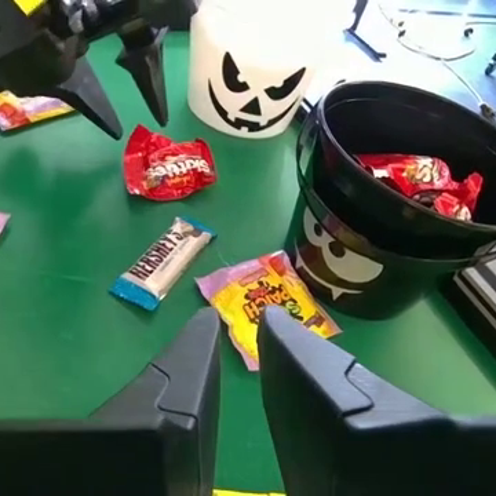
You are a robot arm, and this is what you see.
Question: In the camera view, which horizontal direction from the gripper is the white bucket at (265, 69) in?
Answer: Right

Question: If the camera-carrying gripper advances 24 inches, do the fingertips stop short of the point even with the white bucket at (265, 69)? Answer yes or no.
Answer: No

